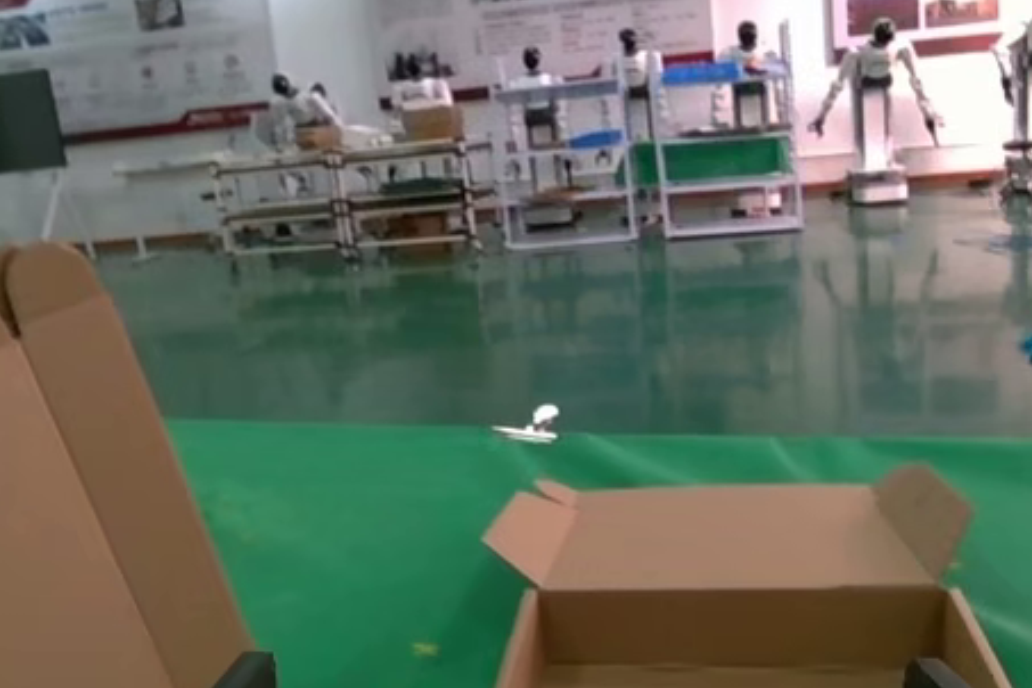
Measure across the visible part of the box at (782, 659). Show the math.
True size ≈ 23.8 cm
Edge pixels: (504, 659), (994, 659)
Size in pixels = 994 − 504 = 490 px
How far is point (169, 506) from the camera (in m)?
0.46
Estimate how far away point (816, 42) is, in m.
5.67
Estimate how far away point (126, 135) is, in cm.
641.8
